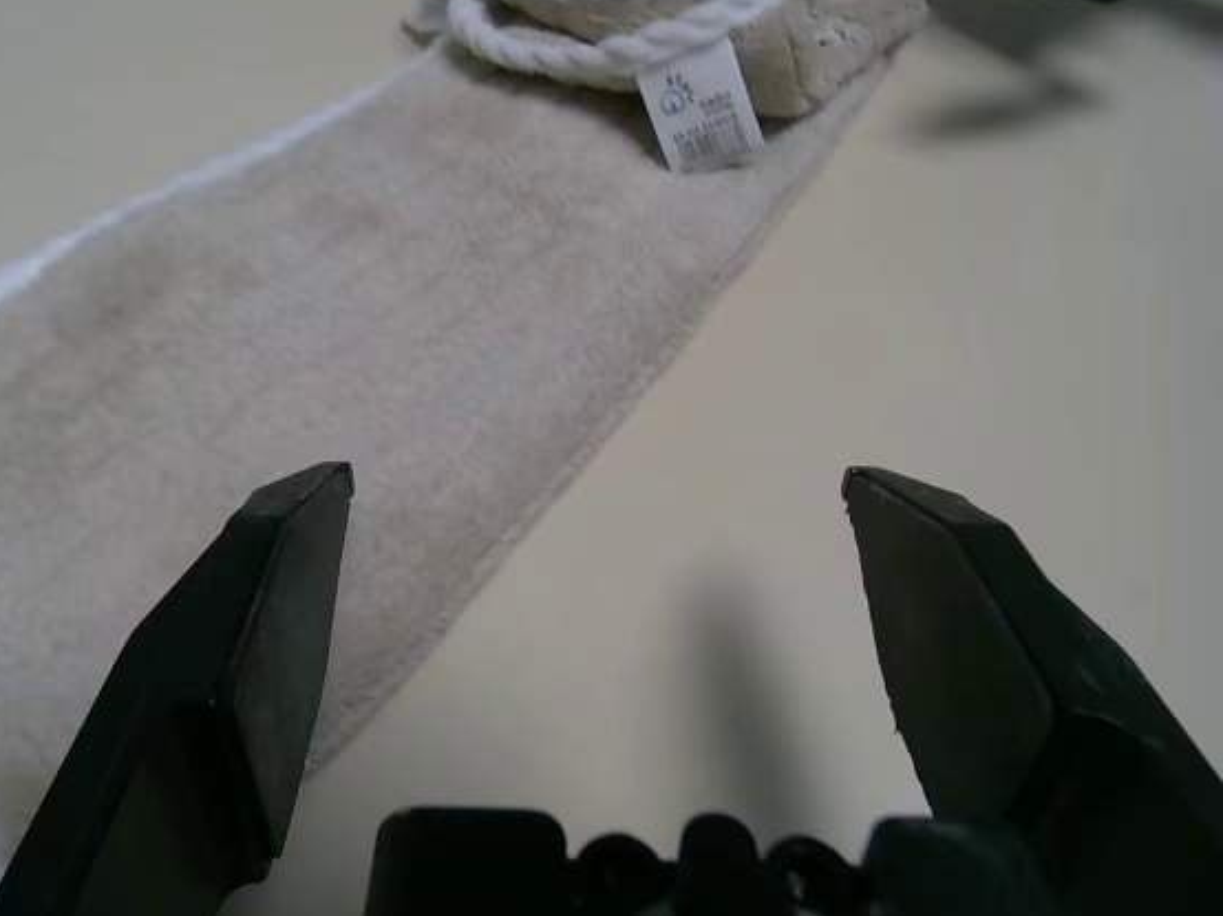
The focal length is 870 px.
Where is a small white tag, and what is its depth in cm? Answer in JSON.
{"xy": [696, 91], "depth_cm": 23.6}
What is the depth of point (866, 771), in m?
0.15
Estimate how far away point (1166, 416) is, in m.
0.21
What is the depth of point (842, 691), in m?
0.16
